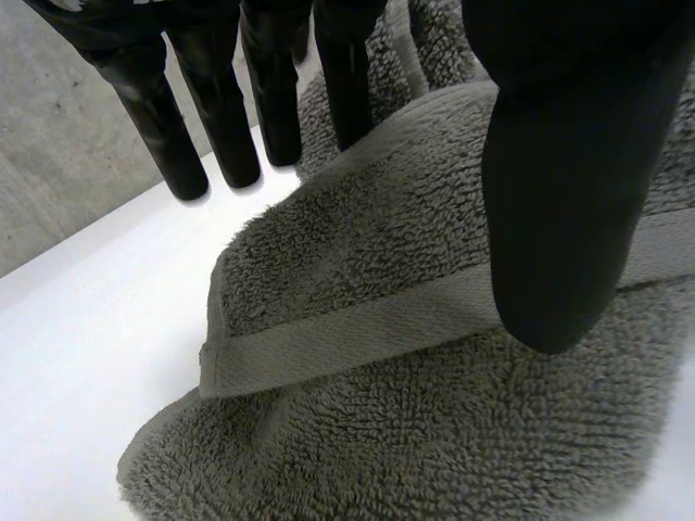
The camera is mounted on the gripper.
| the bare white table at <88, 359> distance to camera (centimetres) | 30.9 |
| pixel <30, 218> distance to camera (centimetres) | 56.4 |
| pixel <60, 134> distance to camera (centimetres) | 57.6 |
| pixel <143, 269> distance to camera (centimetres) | 40.5 |
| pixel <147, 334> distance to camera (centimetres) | 31.3 |
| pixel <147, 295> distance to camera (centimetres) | 36.0 |
